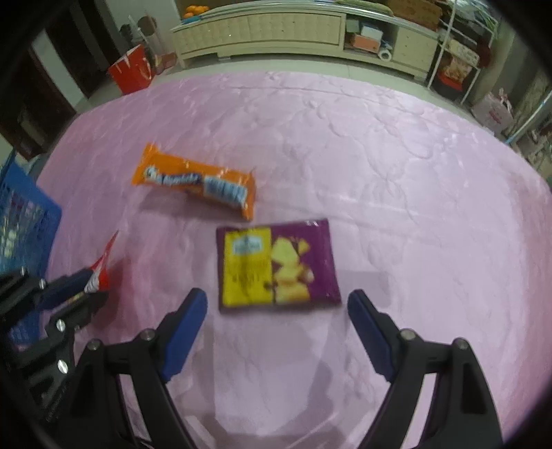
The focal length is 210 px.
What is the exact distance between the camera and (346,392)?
0.099 m

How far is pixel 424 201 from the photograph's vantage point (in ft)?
0.450

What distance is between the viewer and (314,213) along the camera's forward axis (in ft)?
0.465

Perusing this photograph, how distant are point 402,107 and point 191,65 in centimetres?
162.6

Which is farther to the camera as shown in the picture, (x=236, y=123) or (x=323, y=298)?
(x=236, y=123)

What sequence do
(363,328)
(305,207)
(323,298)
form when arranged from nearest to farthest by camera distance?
1. (363,328)
2. (323,298)
3. (305,207)

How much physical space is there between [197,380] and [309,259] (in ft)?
0.359

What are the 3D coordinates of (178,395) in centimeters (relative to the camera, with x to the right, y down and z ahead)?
(-6.9, 11.2, 10.3)

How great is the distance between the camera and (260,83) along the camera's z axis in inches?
8.12

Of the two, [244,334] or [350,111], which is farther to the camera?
[350,111]

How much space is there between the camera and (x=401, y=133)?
16.3 centimetres

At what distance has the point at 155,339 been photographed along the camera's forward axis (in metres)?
0.066

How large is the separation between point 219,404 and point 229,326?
2.27 inches

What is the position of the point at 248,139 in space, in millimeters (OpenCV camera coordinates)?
(-26, -83, 171)

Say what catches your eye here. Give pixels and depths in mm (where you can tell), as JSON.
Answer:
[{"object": "long pale cabinet", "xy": [276, 31]}, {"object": "orange packet", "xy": [196, 181], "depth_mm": 132}, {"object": "pink cloth", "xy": [379, 172], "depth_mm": 149}, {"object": "red bag", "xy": [132, 69]}]

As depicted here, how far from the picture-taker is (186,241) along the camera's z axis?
0.143 metres

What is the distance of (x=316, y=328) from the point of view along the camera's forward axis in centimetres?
11.6

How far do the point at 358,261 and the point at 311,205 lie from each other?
50mm
